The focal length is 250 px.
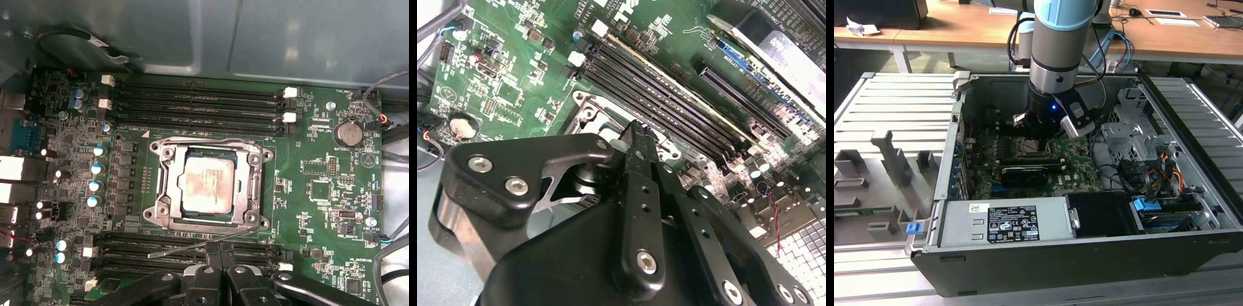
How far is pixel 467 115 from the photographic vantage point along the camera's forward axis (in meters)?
0.20

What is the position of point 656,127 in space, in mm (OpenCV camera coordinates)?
(29, -19, 204)

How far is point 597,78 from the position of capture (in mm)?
176

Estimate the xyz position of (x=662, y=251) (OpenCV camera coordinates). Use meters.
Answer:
(0.011, 0.027, 0.068)

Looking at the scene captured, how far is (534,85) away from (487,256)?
0.490ft

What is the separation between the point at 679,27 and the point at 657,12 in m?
0.02

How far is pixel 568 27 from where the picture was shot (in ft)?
0.53

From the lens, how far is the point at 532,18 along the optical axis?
16.1cm

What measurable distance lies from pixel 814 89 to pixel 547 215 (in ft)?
0.73

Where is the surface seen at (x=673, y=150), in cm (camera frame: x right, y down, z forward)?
(4.5, -0.1, 21.4)

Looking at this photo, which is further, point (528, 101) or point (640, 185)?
point (528, 101)

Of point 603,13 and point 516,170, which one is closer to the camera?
point 516,170

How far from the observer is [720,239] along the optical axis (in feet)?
0.33

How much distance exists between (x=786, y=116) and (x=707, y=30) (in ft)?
0.31

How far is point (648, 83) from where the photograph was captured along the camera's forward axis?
0.18 m

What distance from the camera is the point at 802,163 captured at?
21.7 cm

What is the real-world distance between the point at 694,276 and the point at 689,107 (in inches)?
5.43

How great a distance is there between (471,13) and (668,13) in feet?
0.41

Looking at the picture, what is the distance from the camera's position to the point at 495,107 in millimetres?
200

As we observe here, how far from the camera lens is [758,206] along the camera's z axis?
0.24 m

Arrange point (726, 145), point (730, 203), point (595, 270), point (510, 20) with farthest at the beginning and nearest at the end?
point (730, 203)
point (726, 145)
point (510, 20)
point (595, 270)

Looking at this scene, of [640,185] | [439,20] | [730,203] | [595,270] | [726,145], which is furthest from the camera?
[730,203]

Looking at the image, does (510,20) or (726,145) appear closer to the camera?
(510,20)
